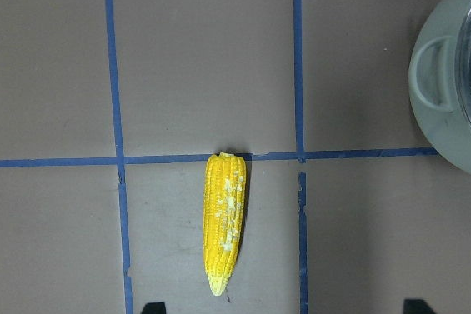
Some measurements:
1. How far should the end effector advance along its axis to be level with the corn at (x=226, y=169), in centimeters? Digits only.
30.7
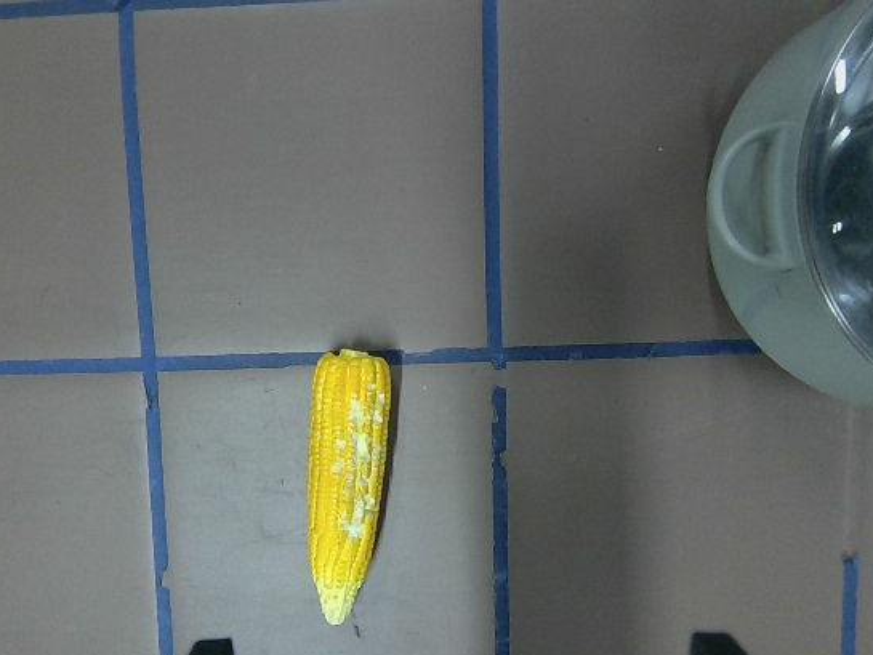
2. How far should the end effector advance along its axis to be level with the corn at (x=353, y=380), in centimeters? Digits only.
30.6
